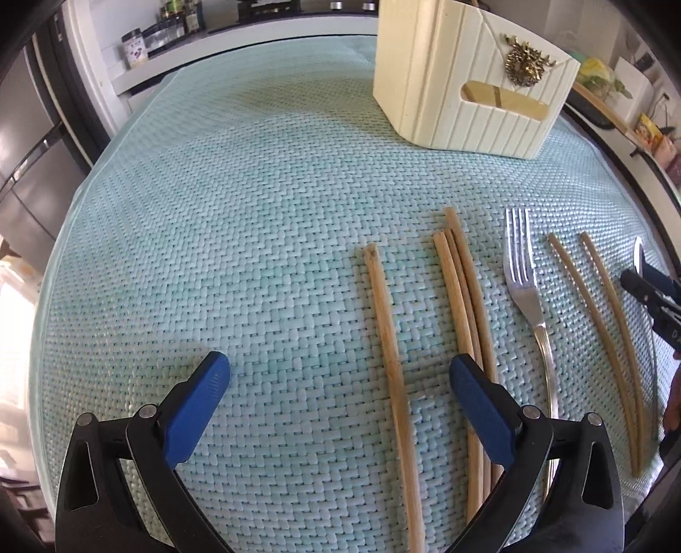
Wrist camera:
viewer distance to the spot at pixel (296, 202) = 15.1 cm
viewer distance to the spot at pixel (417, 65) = 12.7 cm
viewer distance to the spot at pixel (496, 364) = 10.6 cm
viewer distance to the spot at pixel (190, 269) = 13.1 cm
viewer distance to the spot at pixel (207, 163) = 17.4 cm
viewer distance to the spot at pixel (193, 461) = 8.6 cm
